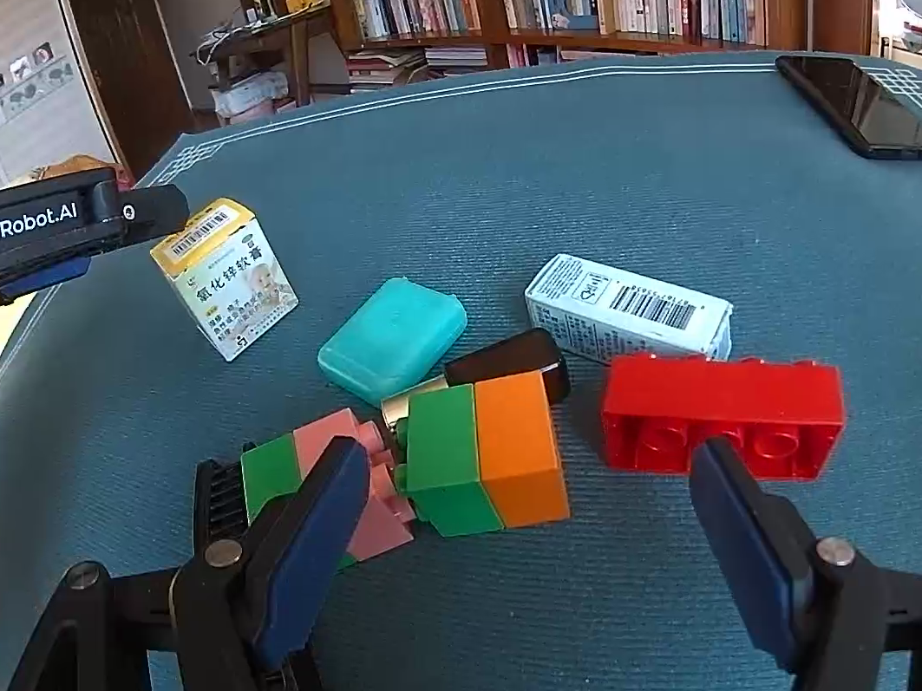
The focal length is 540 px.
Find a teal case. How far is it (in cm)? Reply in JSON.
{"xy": [401, 332], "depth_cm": 18.6}
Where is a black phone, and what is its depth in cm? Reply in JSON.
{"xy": [868, 117], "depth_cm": 27.9}
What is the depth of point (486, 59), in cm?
141.3
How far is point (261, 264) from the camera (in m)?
0.207
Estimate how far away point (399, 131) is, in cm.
37.2
